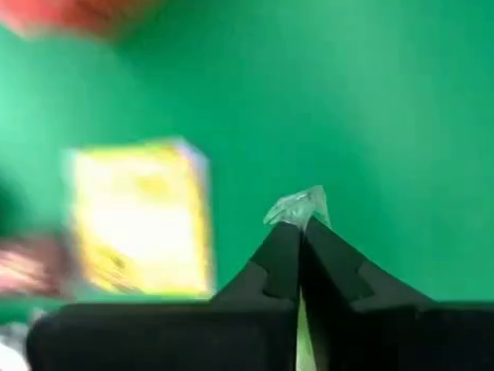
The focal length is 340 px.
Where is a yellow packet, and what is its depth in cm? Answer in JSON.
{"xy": [141, 222], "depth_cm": 18.5}
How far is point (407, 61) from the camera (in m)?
0.16
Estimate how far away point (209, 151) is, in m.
0.19
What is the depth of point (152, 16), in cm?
19.4
